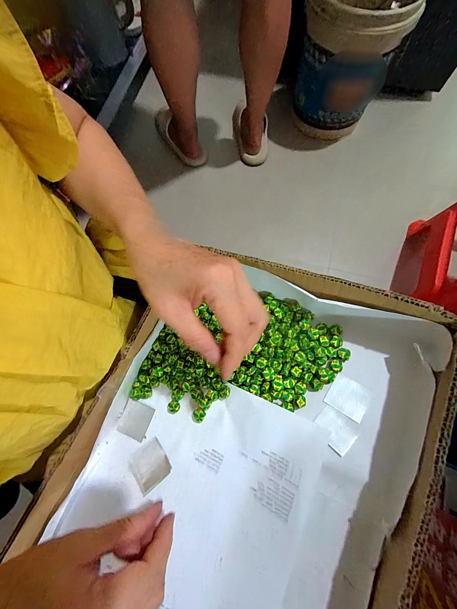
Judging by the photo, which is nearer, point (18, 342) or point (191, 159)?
point (18, 342)

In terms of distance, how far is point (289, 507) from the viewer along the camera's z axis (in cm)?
22.4

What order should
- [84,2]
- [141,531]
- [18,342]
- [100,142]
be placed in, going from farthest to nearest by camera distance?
[84,2] → [100,142] → [141,531] → [18,342]

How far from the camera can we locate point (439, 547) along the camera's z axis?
15.30 inches

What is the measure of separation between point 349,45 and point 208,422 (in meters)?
0.898

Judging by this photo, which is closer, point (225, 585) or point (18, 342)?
point (18, 342)

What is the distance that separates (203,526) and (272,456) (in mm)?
90

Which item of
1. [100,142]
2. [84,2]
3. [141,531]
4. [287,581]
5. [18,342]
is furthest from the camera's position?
[84,2]

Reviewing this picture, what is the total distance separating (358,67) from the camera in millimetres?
652

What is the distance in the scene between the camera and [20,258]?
0.150m

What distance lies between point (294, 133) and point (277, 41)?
0.283 metres

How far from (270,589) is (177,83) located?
3.101ft

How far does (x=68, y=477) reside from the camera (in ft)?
0.808

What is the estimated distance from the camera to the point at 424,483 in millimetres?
177

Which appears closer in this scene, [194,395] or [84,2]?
[194,395]

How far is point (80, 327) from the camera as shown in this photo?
18.6 centimetres

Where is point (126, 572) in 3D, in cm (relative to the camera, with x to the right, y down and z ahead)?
(-6.4, 16.9, 15.7)

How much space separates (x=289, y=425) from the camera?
9.45 inches

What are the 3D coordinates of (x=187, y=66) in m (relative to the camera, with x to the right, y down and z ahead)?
(-0.103, -0.600, 0.629)

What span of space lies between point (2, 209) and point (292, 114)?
0.973 meters

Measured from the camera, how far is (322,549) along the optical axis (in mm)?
213

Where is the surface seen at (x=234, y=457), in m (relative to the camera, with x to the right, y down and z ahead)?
(0.006, 0.153, 0.250)

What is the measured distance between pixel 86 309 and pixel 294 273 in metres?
0.187
